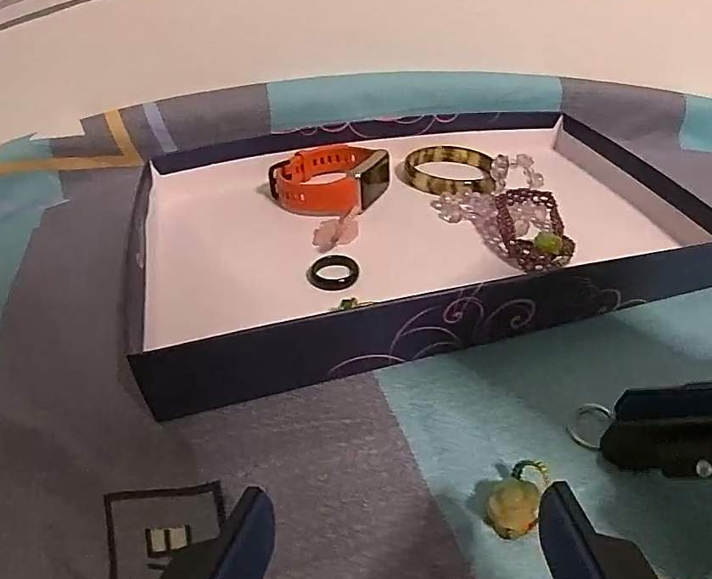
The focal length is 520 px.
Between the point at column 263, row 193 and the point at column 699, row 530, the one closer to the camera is the point at column 699, row 530.
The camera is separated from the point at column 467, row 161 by 34 cm.
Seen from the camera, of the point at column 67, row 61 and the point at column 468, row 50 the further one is the point at column 468, row 50.
